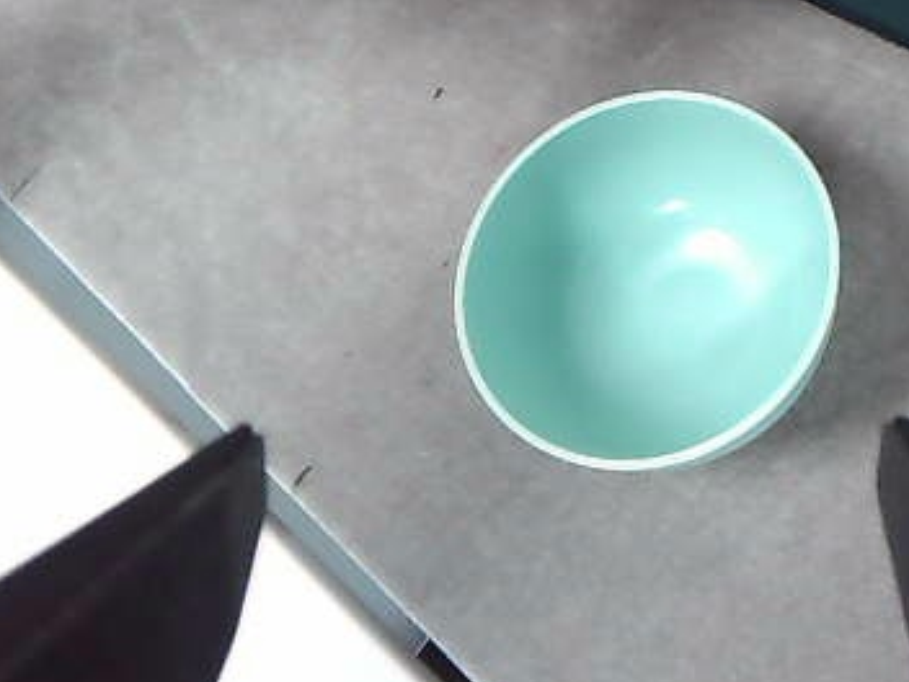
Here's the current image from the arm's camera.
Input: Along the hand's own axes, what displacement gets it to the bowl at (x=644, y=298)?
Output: right: 2.5 cm, down: 11.0 cm, forward: 25.3 cm
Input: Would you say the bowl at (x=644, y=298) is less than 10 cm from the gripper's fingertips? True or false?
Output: false
